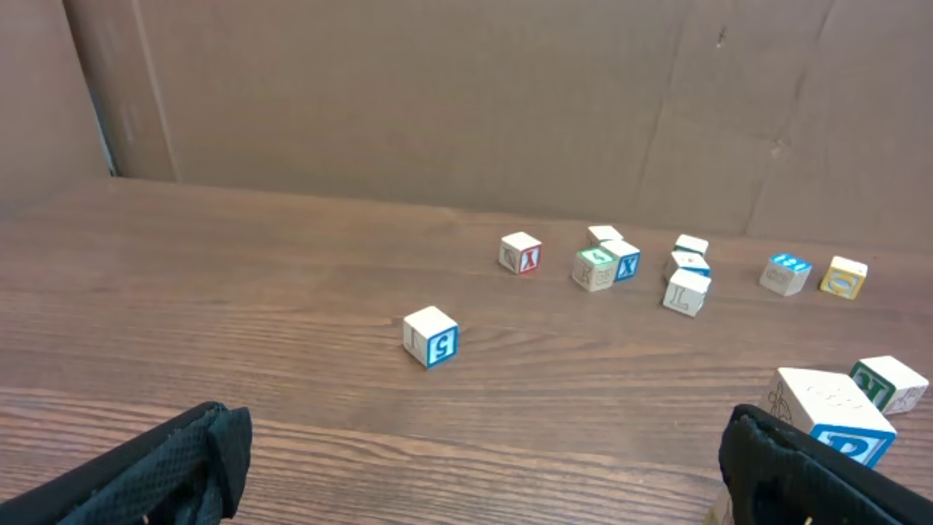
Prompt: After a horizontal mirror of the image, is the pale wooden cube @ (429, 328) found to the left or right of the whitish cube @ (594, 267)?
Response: Right.

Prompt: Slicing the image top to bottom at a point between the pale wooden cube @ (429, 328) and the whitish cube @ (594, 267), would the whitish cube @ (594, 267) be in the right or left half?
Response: Right.

